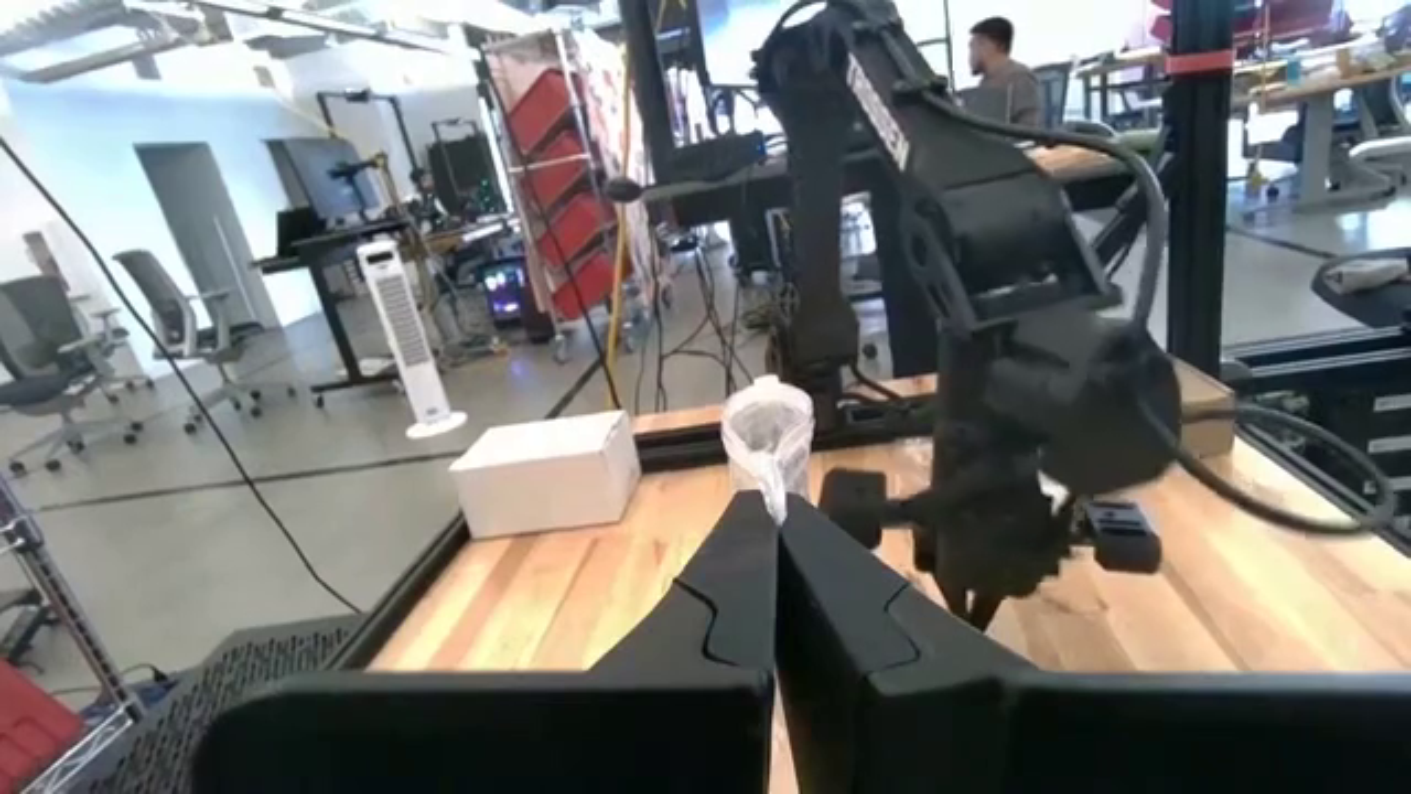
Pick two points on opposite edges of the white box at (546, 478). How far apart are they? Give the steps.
Real size ≈ 11.4 cm
Edge pixels: (538, 421), (553, 528)
Size in pixels = √((553 - 538)² + (528 - 421)²) = 108 px
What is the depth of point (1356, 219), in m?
3.378
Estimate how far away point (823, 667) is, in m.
0.073
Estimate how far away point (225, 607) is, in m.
2.186
